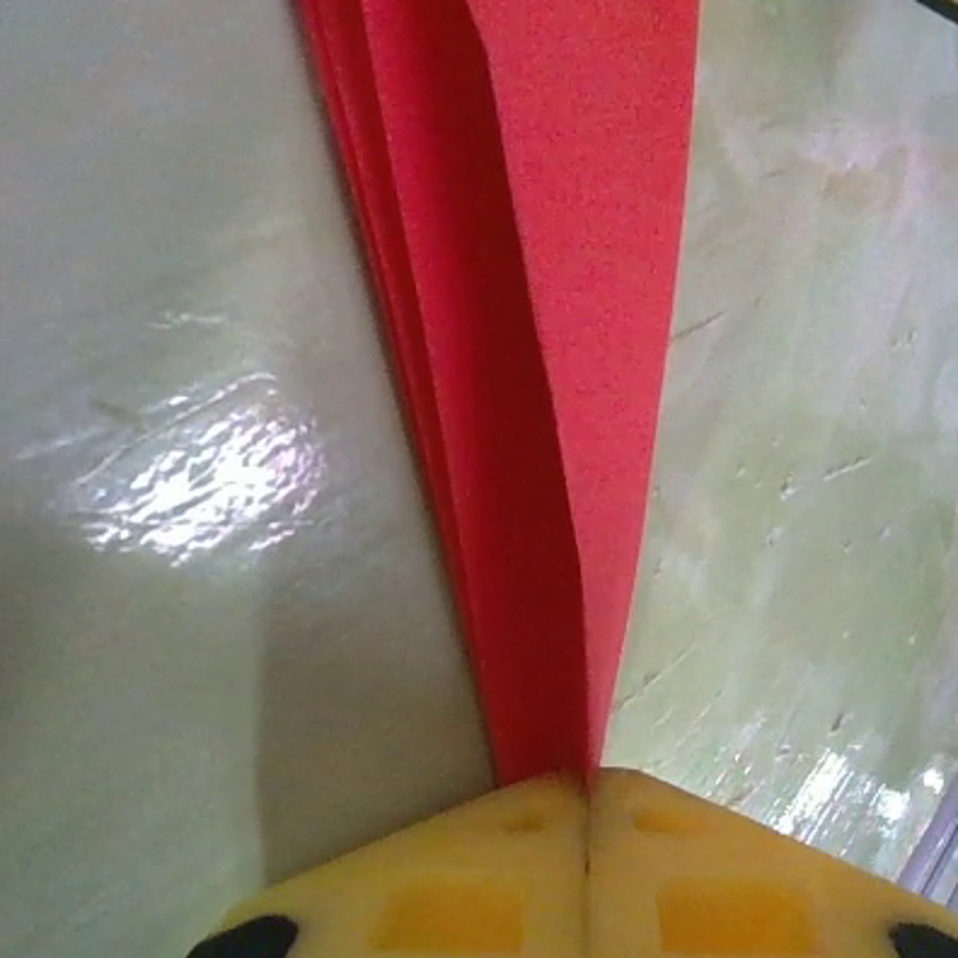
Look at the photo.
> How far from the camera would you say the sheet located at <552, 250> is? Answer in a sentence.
The z-distance from the camera to the sheet located at <552, 250> is 2.8 inches.
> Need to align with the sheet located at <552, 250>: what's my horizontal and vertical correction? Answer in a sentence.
The alignment correction needed for the sheet located at <552, 250> in the end effector's frame is 0.1 inches to the left and 2.1 inches up.
